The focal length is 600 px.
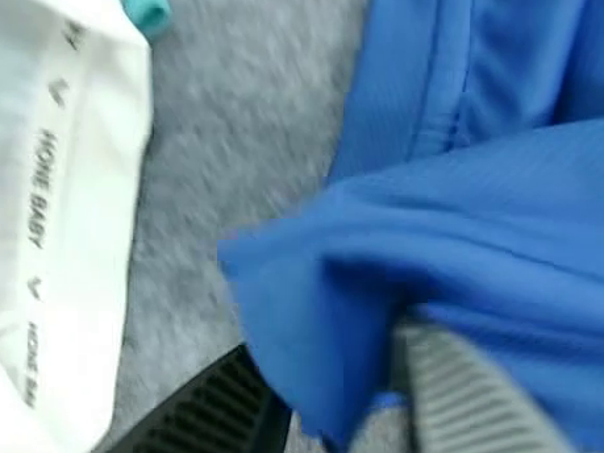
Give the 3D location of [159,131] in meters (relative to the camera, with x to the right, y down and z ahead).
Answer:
(-0.034, -0.023, 0.147)

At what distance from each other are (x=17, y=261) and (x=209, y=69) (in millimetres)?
62

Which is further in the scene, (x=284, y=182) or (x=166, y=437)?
(x=284, y=182)

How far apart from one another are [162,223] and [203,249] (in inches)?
0.47

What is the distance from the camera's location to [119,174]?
14.2 cm

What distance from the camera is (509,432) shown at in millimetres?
88

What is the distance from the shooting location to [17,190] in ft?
0.45

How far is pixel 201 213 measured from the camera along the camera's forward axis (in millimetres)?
150

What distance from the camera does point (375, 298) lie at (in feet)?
0.42

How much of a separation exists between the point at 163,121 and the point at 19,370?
0.07 m

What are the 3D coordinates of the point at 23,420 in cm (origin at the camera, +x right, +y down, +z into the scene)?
(-6.4, 4.5, 14.2)

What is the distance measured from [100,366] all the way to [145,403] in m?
0.02

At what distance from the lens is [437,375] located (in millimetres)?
104

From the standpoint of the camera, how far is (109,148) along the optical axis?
0.14 metres

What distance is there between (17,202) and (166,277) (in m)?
0.04

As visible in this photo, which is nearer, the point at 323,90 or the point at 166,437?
the point at 166,437

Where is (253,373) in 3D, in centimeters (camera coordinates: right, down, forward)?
(-0.9, 2.7, 11.1)

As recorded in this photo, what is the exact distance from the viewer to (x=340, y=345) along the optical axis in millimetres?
120

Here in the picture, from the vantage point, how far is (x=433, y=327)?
122 millimetres

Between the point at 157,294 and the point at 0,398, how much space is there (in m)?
0.04
